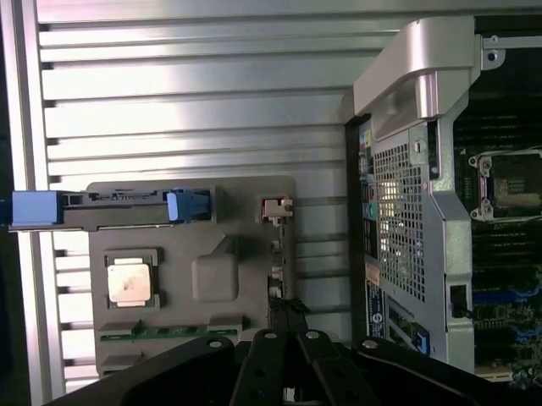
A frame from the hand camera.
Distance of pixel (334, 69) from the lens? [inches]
Roughly 13.9 in from the viewpoint.
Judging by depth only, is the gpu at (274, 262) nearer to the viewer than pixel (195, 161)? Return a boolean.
True
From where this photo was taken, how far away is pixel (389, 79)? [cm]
About 22.5 cm from the camera.
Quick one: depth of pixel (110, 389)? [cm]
Maybe 7.6 cm.
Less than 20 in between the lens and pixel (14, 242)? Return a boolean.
True
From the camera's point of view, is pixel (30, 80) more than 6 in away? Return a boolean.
True
